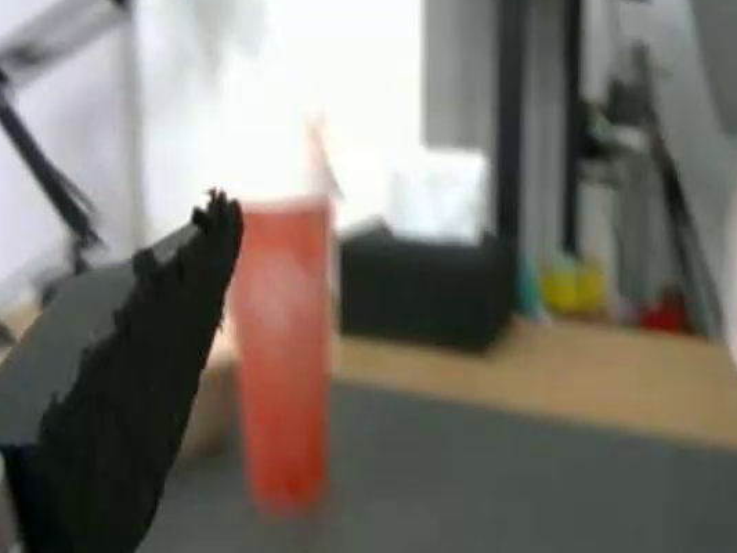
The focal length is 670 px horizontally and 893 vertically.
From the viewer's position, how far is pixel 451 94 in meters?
1.02

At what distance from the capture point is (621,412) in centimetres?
61.7

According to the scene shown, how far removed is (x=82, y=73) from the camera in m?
1.17

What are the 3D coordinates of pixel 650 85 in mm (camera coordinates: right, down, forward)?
(1124, -574, 2530)

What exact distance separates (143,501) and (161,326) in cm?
1.8

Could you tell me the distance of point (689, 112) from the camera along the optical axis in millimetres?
2731

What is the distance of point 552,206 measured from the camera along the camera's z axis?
4.931 feet

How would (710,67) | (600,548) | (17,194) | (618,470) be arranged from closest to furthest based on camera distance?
1. (600,548)
2. (618,470)
3. (17,194)
4. (710,67)

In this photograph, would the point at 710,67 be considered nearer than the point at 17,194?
No

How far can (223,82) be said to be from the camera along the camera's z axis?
1096 millimetres

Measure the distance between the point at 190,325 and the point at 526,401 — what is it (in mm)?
582

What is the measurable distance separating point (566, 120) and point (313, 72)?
702mm

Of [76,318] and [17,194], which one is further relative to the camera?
[17,194]

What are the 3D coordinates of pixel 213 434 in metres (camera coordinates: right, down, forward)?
(-0.129, 0.100, 0.601)

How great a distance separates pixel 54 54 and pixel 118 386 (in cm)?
103.1

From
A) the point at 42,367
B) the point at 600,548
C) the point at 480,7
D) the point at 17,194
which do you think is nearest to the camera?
the point at 42,367

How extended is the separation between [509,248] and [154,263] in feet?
2.48

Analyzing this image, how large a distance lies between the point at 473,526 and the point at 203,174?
78.9cm

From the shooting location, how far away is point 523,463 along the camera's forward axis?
1.787 feet

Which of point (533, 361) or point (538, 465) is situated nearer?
point (538, 465)

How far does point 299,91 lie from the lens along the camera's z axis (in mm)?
1031

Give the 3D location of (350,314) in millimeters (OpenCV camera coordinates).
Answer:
(-20, 34, 840)

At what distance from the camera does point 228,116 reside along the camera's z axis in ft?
3.61
